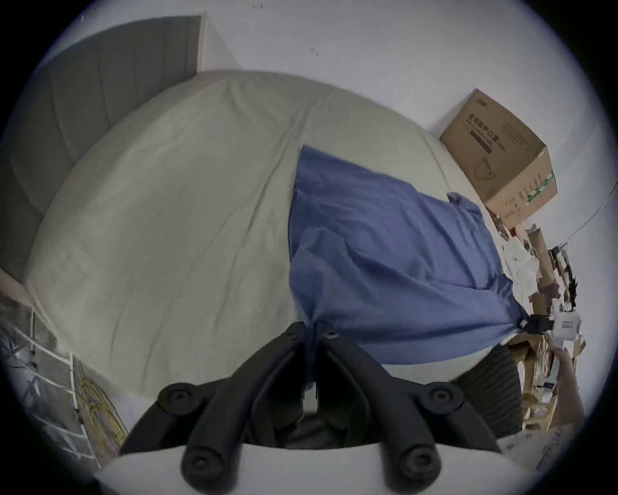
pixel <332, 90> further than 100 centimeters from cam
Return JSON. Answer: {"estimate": false}
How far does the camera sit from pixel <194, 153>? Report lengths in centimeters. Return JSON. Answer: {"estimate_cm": 20.3}
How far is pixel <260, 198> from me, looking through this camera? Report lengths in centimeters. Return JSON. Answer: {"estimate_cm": 20.3}
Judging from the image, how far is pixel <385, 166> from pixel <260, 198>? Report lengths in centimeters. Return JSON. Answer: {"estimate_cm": 25.3}
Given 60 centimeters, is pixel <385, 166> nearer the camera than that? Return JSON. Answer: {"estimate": true}
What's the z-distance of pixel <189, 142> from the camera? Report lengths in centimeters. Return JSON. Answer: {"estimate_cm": 21.0}
